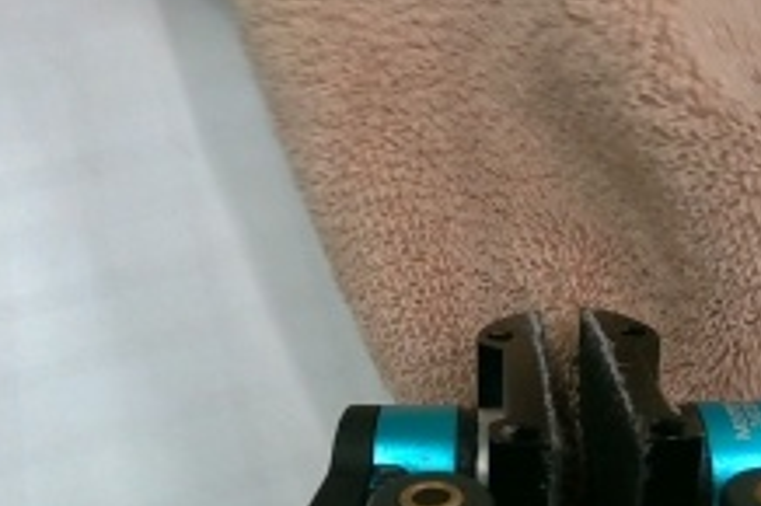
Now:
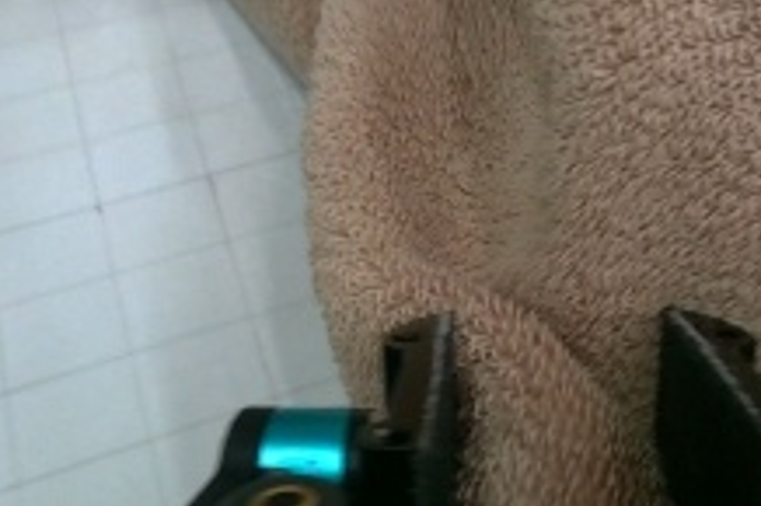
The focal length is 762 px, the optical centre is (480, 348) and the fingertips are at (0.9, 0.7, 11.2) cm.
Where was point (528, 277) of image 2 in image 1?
[520, 169]
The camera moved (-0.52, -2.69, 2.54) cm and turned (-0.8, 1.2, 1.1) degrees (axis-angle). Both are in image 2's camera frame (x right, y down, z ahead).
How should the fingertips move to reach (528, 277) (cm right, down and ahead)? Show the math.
Match in image 1: (520, 169)
Lens distortion: small
Without the rotation = (520, 169) rotated by (0.8, -1.2, -1.1) degrees = (501, 157)
Shift in y = 157 - 277 = -120 px
Pixels from centre = 157 - 348 = -191 px
Depth = (focal length · move down - pixels from centre · move ahead) / shift = (762 · (-2.69) - (-191) · 2.54) / (-120) = (-2049.78 - (-485.14)) / (-120) = -1564.64 / (-120) = 13.0 cm
Right of the camera = (x - centre x) · depth / focal length = (528 - 480) · 13.0 / 762 = 0.8 cm
Down from the camera = (y - centre y) · depth / focal length = (277 - 348) · 13.0 / 762 = -1.2 cm
From the fingertips = (right, down, depth) - fingertips = (0.8, -1.2, 13.0) - (0.9, 0.7, 11.2) = (-0.1, -1.9, 1.8) cm
Would the fingertips close on that exact spot? no
